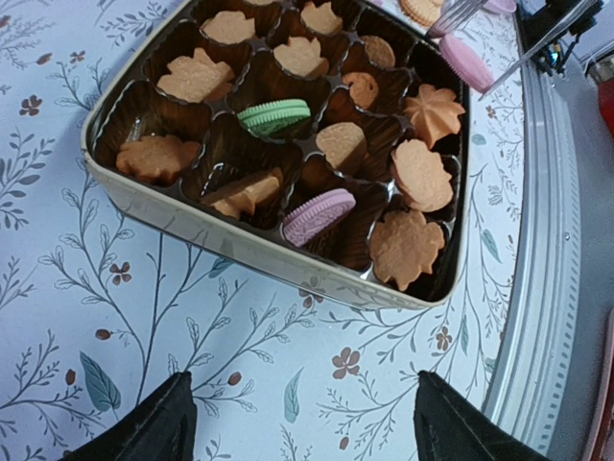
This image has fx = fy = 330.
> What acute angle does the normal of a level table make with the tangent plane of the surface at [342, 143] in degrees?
~57°
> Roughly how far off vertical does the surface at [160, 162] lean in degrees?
~56°
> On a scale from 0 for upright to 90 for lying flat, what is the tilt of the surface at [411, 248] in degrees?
~33°
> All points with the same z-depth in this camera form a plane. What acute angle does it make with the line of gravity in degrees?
~66°
